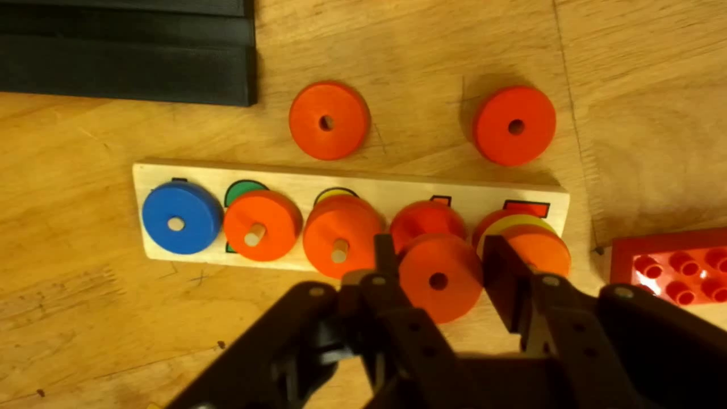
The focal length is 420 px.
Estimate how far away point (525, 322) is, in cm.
12.9
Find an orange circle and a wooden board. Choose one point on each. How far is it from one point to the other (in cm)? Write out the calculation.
Orange circle: at (326, 100), depth: about 19.0 cm
Wooden board: at (475, 197), depth: about 20.2 cm
Offset across the image: about 8.4 cm
Depth offset = 20.2 - 19.0 = 1.2 cm
Distance = sqrt(offset across the image^2 + depth offset^2) = sqrt(8.4^2 + 1.2^2) = 8.5 cm
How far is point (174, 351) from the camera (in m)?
0.261
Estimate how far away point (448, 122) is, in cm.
20.1
